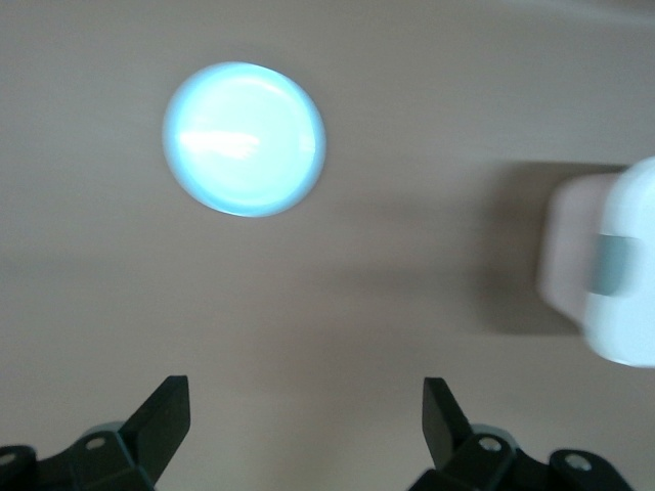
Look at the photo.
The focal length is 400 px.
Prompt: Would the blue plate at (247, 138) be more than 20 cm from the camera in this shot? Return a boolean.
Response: True

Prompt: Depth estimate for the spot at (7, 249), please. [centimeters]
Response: Its depth is about 51.4 cm.

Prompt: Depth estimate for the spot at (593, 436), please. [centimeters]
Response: 65.1 cm or so.

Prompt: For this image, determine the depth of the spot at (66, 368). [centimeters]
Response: Close to 55.2 cm.

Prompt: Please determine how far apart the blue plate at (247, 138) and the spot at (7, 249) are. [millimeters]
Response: Around 346 mm, point to point.

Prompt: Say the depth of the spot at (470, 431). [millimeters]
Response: It's roughly 115 mm from the lens.

